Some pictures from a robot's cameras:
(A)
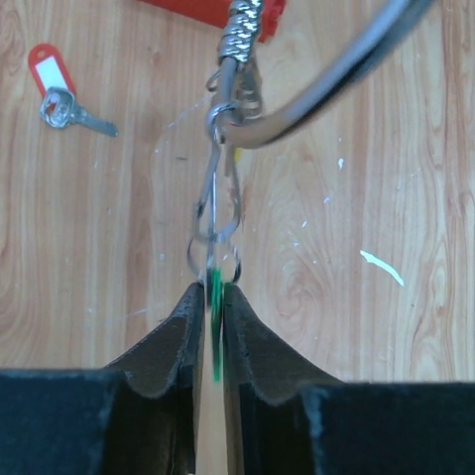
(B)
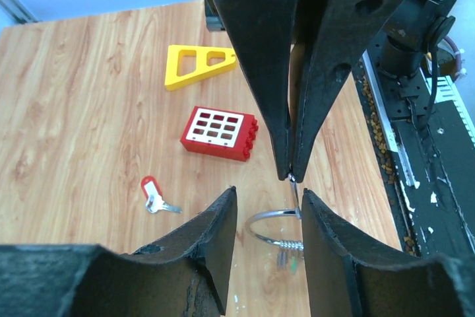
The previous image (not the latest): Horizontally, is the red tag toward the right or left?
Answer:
Left.
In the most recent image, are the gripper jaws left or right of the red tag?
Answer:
Right.
